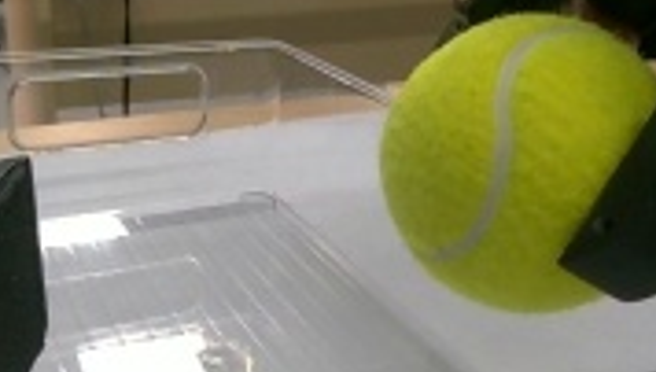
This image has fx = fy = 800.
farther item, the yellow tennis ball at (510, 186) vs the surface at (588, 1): The surface at (588, 1).
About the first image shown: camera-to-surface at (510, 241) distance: 162 mm.
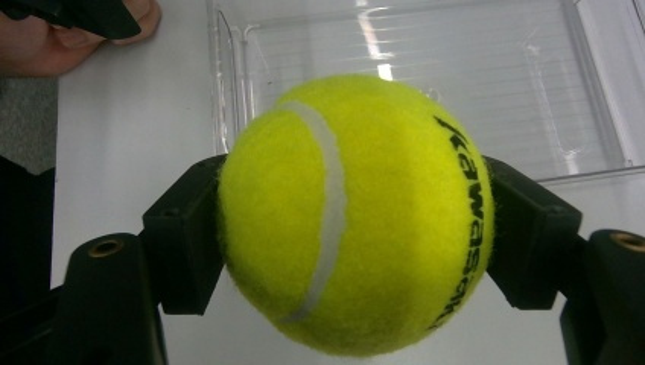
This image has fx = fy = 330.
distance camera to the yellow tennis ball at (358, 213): 64 mm.
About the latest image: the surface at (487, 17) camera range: 253 mm.
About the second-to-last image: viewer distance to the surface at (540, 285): 166 mm.
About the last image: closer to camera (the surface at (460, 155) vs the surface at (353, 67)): The surface at (460, 155).
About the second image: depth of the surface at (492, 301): 208 mm.
